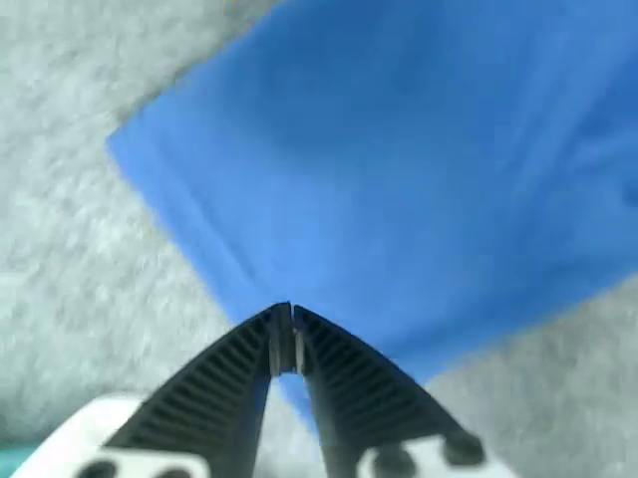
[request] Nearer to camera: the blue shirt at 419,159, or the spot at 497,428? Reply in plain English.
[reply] When the blue shirt at 419,159 and the spot at 497,428 are compared by distance to the camera, the closer is the blue shirt at 419,159.
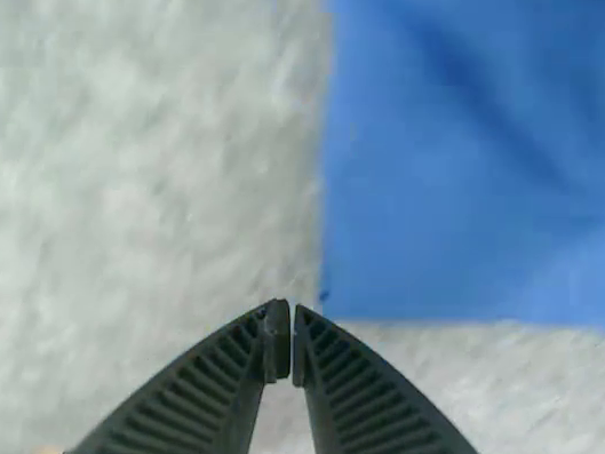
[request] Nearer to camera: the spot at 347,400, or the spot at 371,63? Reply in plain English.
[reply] When the spot at 347,400 and the spot at 371,63 are compared by distance to the camera, the closer is the spot at 347,400.
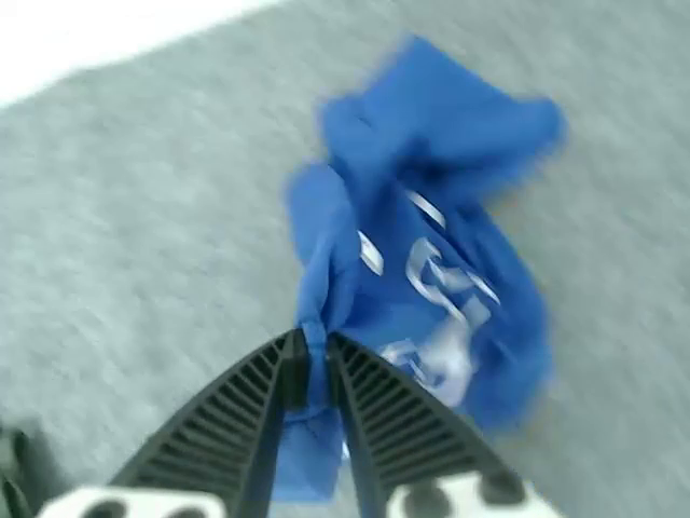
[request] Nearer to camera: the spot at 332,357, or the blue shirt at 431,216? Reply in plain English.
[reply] When the spot at 332,357 and the blue shirt at 431,216 are compared by distance to the camera, the closer is the spot at 332,357.
